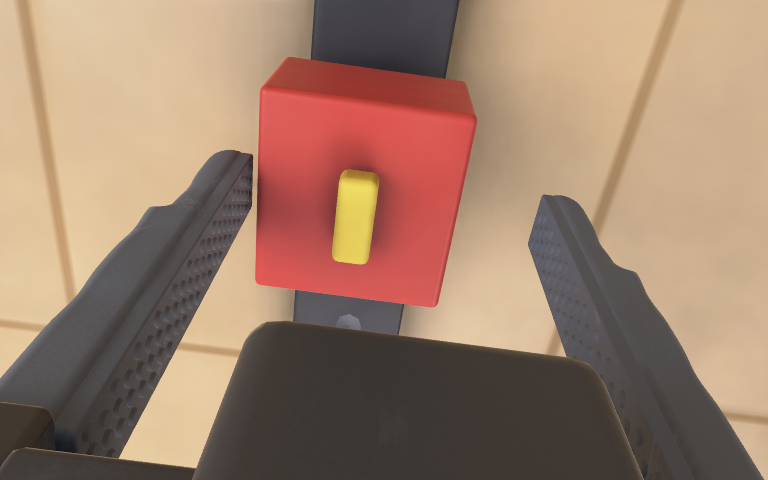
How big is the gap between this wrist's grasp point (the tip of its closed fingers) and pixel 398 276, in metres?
0.022

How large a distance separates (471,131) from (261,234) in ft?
0.210

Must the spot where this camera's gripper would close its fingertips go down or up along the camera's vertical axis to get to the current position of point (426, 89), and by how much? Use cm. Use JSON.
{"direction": "up", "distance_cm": 3.0}

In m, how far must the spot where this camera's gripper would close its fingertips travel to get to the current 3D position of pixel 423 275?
0.023

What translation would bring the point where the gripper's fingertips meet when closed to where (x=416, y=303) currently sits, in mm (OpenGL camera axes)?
(7, -30, -6)

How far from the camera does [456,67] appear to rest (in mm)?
209

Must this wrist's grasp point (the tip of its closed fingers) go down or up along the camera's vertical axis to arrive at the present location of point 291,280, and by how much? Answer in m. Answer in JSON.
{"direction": "down", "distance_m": 0.023}

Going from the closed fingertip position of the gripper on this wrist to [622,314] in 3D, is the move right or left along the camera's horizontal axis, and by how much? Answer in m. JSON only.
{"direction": "right", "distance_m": 0.044}

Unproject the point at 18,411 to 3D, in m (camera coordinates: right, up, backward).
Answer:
(-0.046, -0.022, -0.074)

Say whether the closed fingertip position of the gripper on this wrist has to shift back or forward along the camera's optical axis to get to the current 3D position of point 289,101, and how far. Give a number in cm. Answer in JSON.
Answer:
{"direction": "back", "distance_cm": 2.3}

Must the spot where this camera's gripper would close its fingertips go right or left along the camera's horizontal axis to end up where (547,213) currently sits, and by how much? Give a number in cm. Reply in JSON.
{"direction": "right", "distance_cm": 4.1}

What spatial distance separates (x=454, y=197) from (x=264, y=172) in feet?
0.166

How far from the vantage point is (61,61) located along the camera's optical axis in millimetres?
213

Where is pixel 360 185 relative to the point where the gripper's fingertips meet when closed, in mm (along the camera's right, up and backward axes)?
(-9, 2, 22)

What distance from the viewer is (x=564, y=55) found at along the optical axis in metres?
0.205

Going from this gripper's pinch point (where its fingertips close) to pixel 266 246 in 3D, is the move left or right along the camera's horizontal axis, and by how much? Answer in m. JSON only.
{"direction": "left", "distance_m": 0.036}

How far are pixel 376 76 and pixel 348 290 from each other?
62 millimetres

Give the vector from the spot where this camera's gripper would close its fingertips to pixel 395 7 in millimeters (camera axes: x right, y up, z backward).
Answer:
(1, 61, -14)

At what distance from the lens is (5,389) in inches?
3.15

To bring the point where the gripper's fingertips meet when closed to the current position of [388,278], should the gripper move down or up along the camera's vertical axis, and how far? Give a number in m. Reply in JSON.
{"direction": "down", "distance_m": 0.023}
